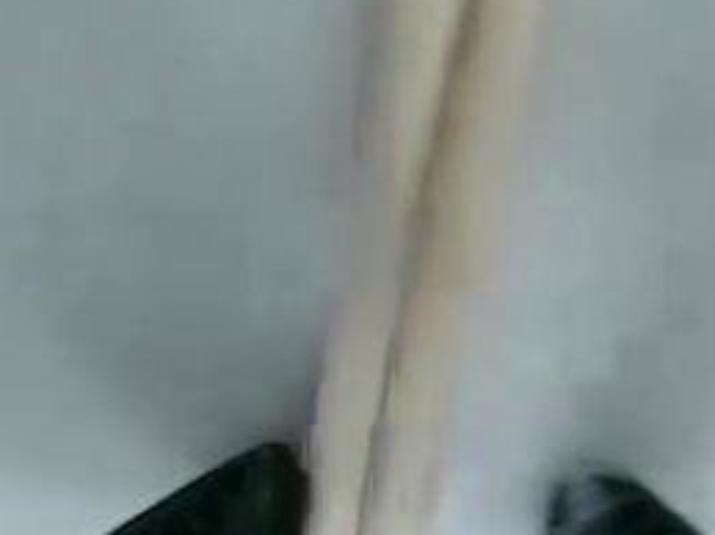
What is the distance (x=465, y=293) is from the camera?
0.130 m

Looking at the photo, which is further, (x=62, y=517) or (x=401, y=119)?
(x=62, y=517)

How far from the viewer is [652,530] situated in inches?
4.63

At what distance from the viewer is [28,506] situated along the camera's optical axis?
14.7cm

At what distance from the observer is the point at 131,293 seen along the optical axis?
13.5 cm

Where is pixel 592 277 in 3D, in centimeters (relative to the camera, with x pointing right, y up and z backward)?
(2.4, -0.1, -12.9)

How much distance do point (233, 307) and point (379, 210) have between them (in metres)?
0.021

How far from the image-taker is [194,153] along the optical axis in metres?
0.127

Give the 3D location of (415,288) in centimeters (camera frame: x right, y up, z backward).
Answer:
(0.6, -0.2, -13.0)

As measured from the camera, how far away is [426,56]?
4.62 inches

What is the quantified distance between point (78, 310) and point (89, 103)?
0.078 ft

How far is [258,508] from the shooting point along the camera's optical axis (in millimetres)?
124

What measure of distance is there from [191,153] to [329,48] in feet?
0.059

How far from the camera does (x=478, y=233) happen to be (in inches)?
5.00

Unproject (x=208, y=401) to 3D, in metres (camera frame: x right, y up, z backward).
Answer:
(-0.017, -0.015, -0.140)

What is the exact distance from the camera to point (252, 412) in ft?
0.462

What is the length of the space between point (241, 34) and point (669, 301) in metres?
0.051

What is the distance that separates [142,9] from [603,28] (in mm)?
44

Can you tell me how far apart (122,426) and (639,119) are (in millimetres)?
66
